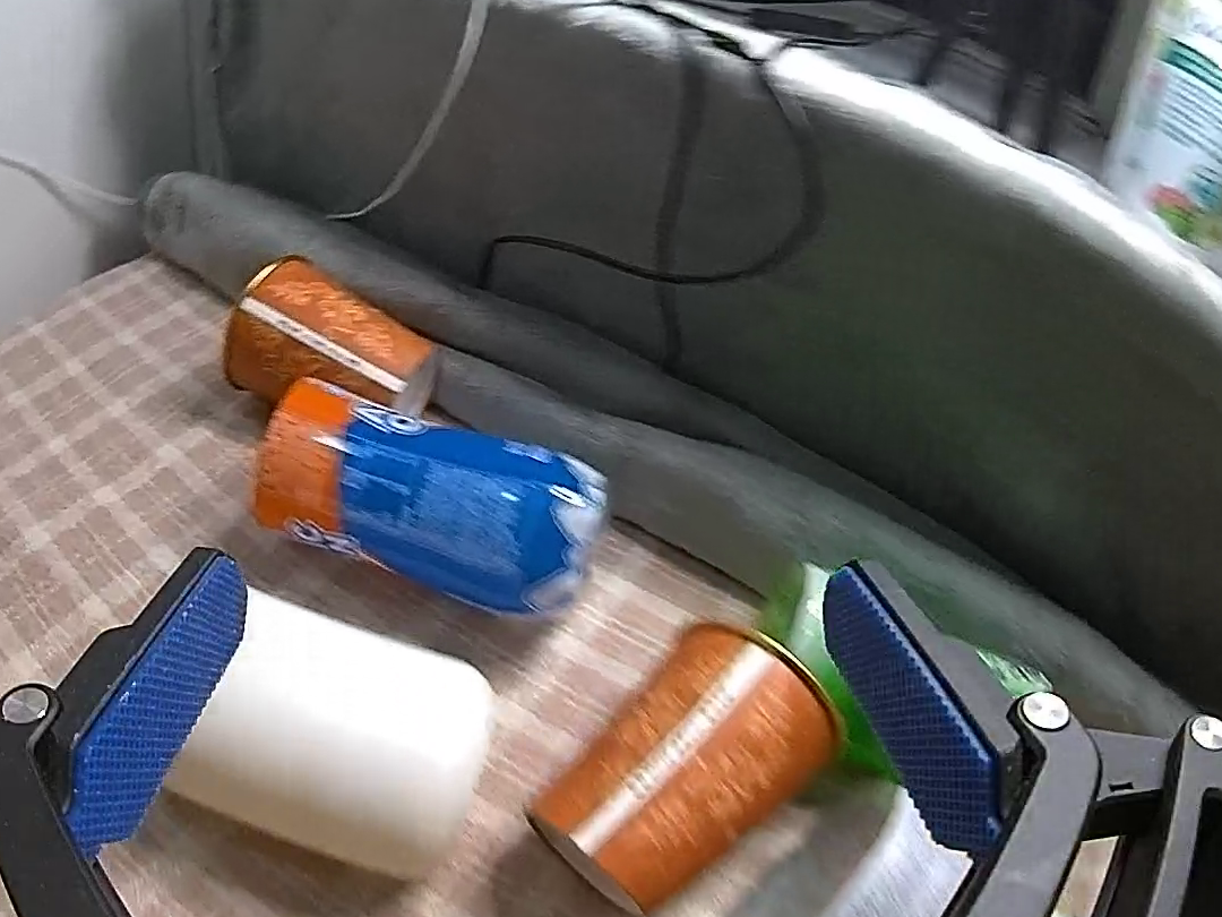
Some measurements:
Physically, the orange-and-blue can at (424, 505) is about 12.1 cm in length.
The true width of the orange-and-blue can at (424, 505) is 5.7 cm.
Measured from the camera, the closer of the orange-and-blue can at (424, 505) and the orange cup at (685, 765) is the orange cup.
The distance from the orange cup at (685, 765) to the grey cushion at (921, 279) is 18.7 cm.
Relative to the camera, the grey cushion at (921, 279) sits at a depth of 23.1 cm.
